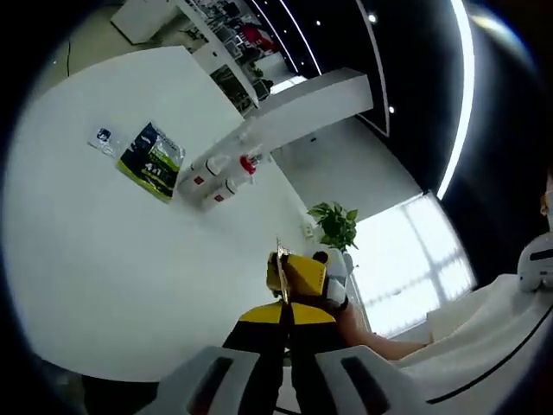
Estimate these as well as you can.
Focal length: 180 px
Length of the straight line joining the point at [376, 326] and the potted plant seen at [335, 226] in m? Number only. 1.76
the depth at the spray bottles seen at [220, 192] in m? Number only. 0.33
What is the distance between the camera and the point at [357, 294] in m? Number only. 2.15
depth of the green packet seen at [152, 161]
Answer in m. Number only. 0.25
